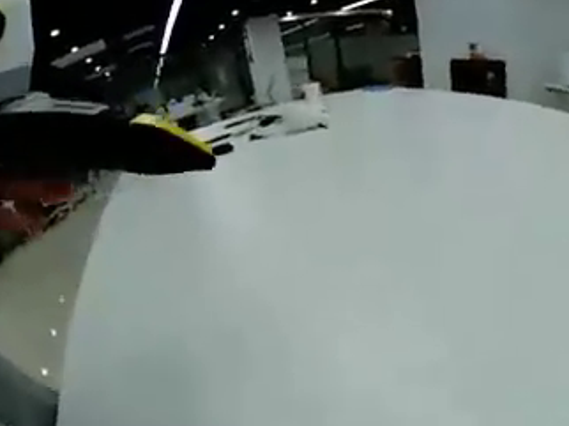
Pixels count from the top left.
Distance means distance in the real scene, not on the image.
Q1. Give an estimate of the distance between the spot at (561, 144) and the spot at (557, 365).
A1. approximately 22.3 inches

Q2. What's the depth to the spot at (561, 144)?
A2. approximately 21.2 inches

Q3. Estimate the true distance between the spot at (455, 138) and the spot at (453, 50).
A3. approximately 94.1 inches

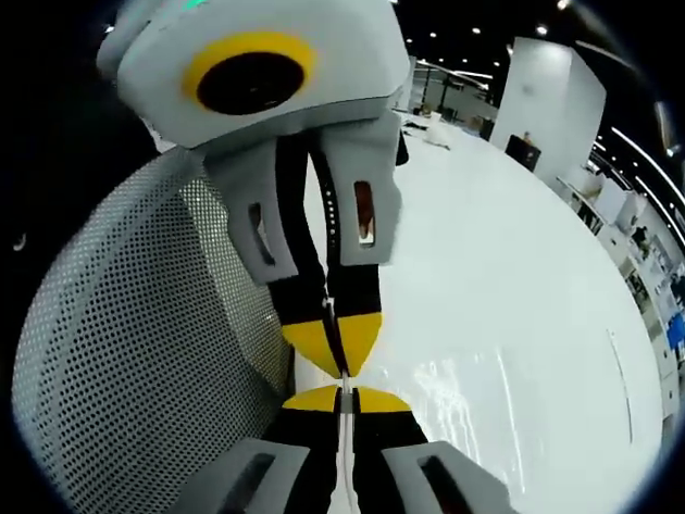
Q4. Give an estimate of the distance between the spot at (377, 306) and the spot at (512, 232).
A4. approximately 16.8 inches

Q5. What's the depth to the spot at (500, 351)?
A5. approximately 7.4 inches

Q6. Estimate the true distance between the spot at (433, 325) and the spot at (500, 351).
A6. approximately 3.5 inches

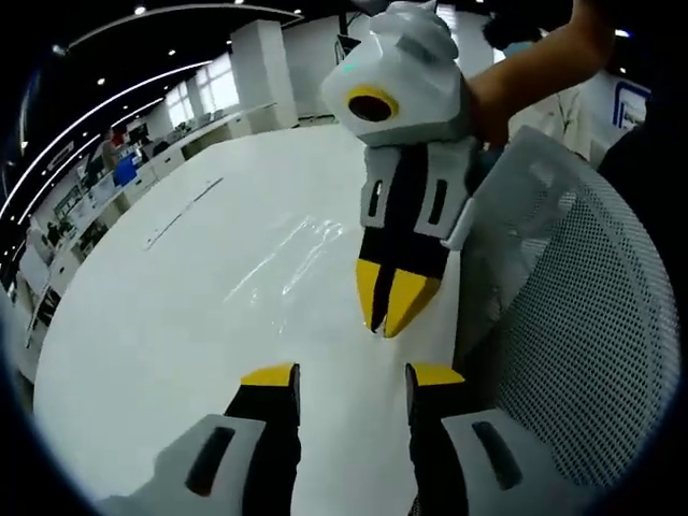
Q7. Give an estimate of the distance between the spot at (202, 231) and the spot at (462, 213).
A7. approximately 16.5 inches

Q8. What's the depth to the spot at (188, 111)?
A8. approximately 143.5 inches

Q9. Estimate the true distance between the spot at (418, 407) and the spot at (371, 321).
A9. approximately 3.3 inches

